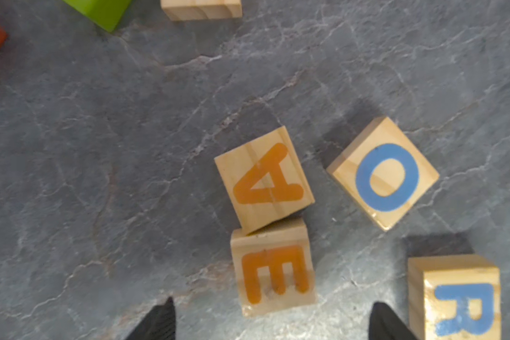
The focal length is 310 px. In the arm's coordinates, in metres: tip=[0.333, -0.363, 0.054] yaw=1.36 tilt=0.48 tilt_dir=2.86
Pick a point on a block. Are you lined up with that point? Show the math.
Block: at (264, 179)
Spot straight below the gripper: (259, 290)
Gap right in the picture ~ 0.002 m
Gap up in the picture ~ 0.040 m
Picture right, in the arm's axes = (cos(yaw), sin(yaw)) = (cos(1.36), sin(1.36)) = (0.209, 0.978)
Picture up, in the arm's axes = (-sin(yaw), cos(yaw)) = (-0.978, 0.209)
Move = gap right * picture right + gap up * picture up = 0.002 * (0.209, 0.978) + 0.040 * (-0.978, 0.209) = (-0.039, 0.010) m
Target = tip + move = (0.333, -0.363) + (-0.039, 0.010) = (0.294, -0.353) m
Distance to move = sqrt((-0.039)**2 + 0.010**2) = 0.040 m
Lined up (within 0.02 m)? 0.040 >= 0.02, so no
